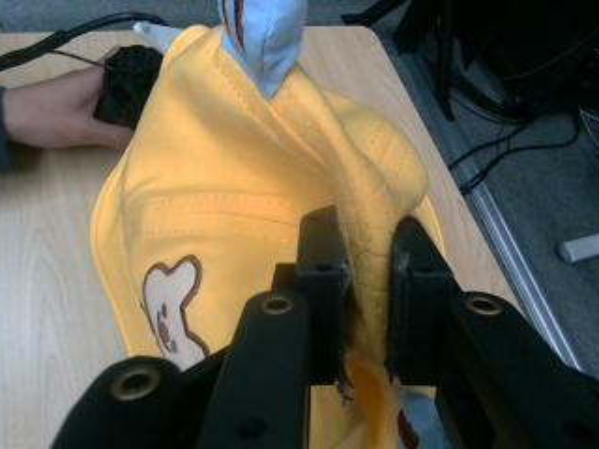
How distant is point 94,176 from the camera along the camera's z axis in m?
0.415

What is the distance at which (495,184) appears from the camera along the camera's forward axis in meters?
1.390

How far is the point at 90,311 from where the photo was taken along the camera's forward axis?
1.188ft

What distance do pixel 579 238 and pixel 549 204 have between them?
0.503 ft

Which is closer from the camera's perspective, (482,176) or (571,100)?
(482,176)

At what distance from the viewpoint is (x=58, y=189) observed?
402 mm

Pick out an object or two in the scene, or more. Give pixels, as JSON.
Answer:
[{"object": "hat", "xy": [210, 188]}]

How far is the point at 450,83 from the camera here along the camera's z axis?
1.421 metres

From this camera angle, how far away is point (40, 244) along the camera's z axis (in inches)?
14.83

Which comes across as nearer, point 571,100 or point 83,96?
point 83,96

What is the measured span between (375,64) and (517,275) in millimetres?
953

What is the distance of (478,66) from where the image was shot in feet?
5.251

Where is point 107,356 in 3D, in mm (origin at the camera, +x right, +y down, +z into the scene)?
(-163, 112, 350)

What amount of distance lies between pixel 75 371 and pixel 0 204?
17.3 centimetres

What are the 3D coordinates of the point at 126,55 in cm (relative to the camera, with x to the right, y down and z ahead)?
(-15.3, -15.0, 36.4)

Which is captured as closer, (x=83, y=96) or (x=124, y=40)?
(x=83, y=96)

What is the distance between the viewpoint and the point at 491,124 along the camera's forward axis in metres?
1.529

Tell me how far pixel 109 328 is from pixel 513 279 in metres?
1.212
